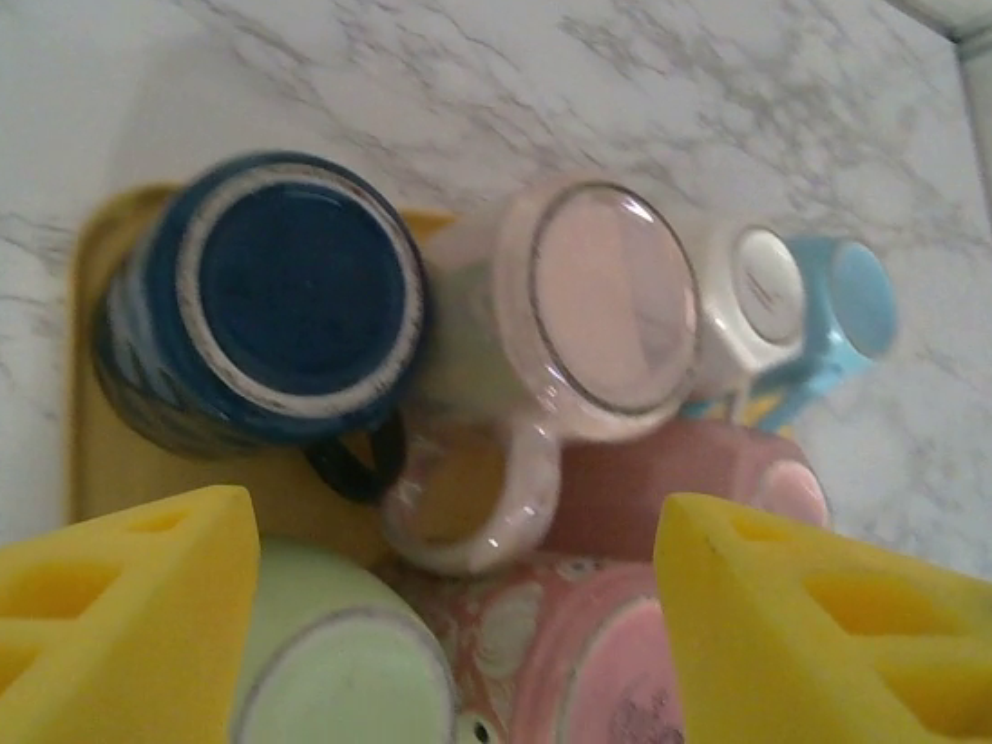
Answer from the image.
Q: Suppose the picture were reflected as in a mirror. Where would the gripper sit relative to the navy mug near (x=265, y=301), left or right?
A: left
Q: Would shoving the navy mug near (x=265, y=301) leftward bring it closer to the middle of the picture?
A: no
